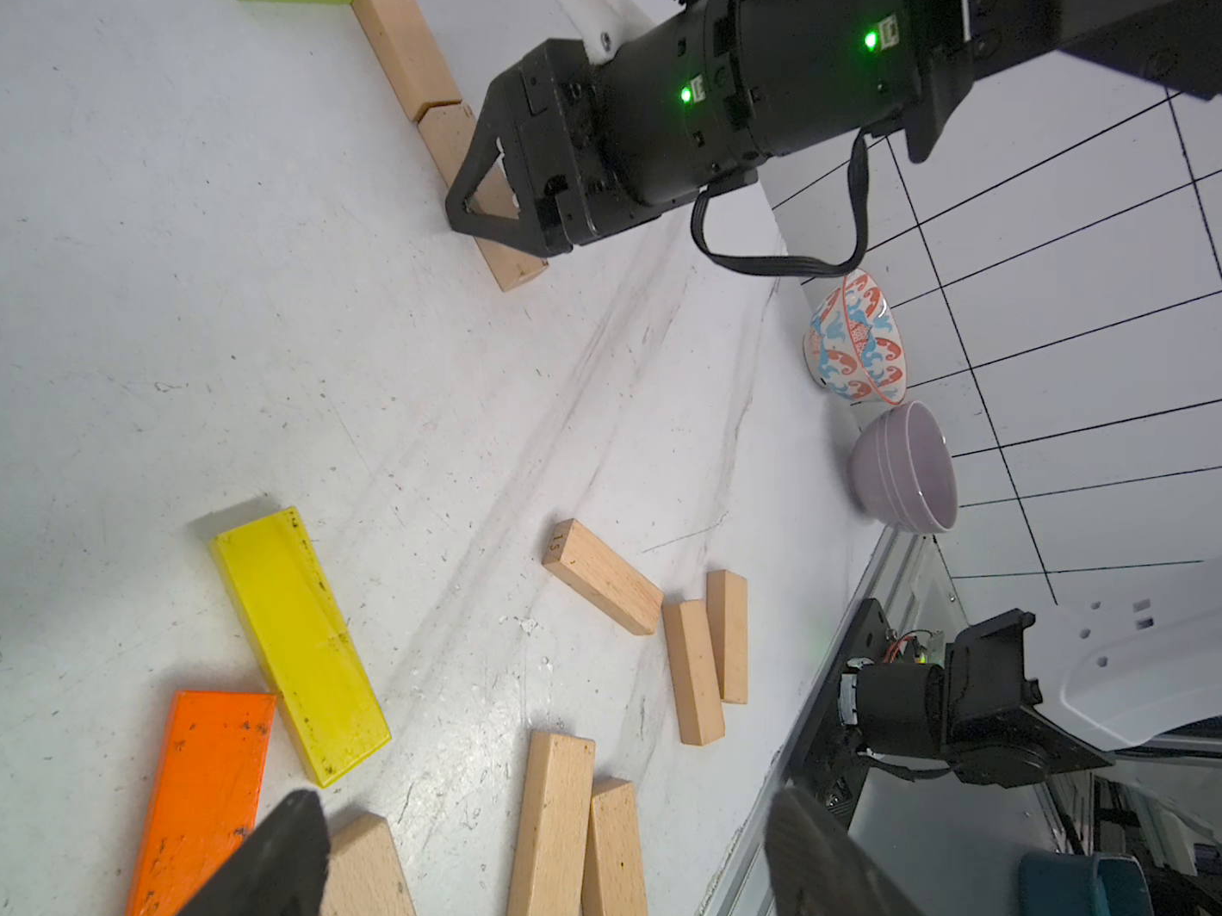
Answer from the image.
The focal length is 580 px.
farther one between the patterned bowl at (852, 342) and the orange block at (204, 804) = The patterned bowl.
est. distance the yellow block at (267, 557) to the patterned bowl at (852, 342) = 490 millimetres.
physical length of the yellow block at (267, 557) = 88 millimetres.
